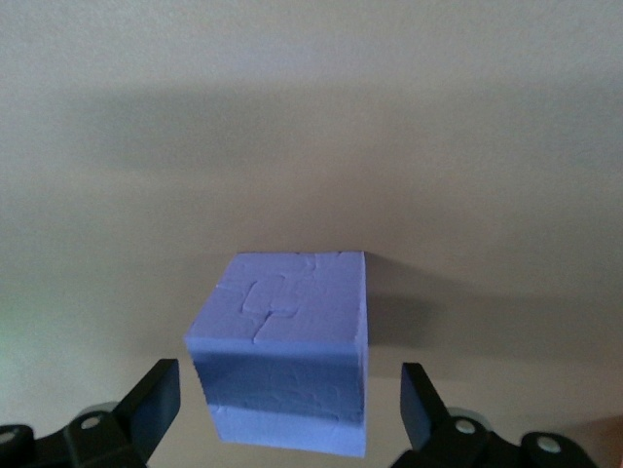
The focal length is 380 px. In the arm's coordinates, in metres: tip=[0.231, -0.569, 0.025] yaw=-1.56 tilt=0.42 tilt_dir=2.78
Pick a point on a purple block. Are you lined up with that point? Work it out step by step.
Purple block: at (277, 336)
Where the gripper would land: (290, 381)
Gap right in the image ≈ 0.002 m
Gap up in the image ≈ 0.046 m
Image right, in the arm's axes = (cos(yaw), sin(yaw)) = (cos(-1.56), sin(-1.56)) = (0.011, -1.000)
Image up, in the arm's axes = (-sin(yaw), cos(yaw)) = (1.000, 0.011)
Move = gap right × image right + gap up × image up = 0.002 × (0.011, -1.000) + 0.046 × (1.000, 0.011) = (0.046, -0.001) m
New position = tip + move = (0.231, -0.569) + (0.046, -0.001) = (0.277, -0.570) m
Distance to move = √(0.046² + (-0.001)²) = 0.046 m
Lined up (within 0.02 m)? 0.046 ≥ 0.02, so no
